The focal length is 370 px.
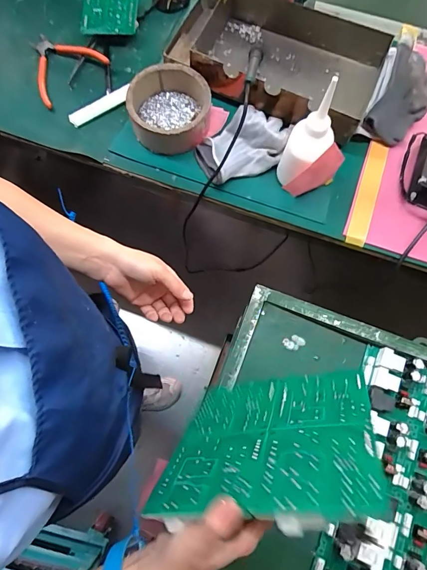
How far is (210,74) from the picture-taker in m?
0.571

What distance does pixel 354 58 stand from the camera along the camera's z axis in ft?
1.986

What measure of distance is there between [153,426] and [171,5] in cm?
104.6

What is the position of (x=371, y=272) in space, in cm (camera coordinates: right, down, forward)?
(52.5, -4.2, 122.6)

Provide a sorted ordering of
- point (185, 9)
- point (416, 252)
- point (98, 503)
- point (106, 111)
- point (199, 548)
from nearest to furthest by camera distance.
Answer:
point (199, 548) < point (416, 252) < point (106, 111) < point (185, 9) < point (98, 503)

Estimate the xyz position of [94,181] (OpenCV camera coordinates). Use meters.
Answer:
(-0.445, -0.386, 1.373)

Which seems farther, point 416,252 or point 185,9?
point 185,9

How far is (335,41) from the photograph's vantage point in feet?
1.951

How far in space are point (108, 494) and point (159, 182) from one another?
94.5cm

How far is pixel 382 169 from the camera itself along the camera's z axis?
574mm

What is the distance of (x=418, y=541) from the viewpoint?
0.474m

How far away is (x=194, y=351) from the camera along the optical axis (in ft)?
4.053

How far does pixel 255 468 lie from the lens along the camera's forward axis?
300mm

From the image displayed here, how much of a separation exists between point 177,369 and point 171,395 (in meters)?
0.110

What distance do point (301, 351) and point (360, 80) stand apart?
18.39 inches

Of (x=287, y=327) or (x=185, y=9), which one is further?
(x=185, y=9)

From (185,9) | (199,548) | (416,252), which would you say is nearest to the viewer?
(199,548)

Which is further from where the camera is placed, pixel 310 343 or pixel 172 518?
pixel 310 343

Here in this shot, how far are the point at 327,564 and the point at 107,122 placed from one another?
2.303ft

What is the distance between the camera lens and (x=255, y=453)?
0.317 meters

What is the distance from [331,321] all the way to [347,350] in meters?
0.052

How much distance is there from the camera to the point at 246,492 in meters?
0.278

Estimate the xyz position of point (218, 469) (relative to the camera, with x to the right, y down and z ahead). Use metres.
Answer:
(0.004, 0.155, 0.311)
